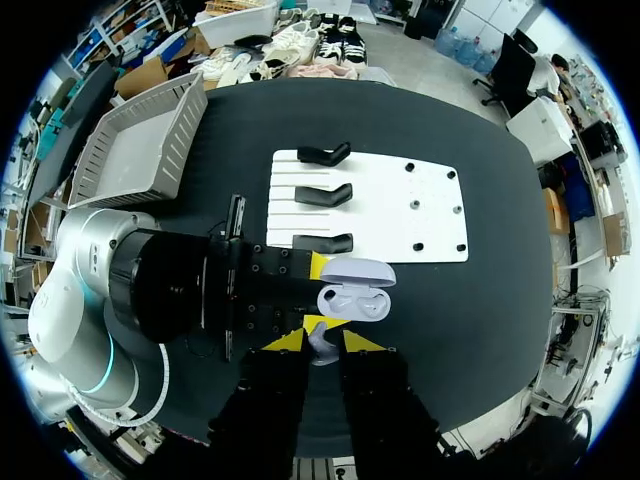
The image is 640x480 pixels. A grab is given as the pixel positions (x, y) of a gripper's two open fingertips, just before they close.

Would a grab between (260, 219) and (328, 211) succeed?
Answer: No

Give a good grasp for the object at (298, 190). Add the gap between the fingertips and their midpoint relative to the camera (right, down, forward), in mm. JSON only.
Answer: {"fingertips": [[322, 185], [322, 215]], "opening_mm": 42, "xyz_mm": [-3, -65, 264]}

